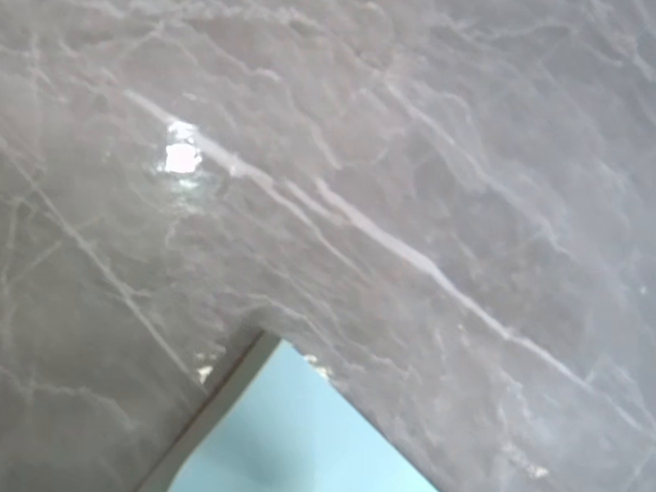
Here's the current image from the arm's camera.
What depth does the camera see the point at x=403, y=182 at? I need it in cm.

12.6 centimeters or so.

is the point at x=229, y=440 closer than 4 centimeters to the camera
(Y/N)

N.

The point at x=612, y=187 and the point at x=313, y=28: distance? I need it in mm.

roughly 81 millimeters

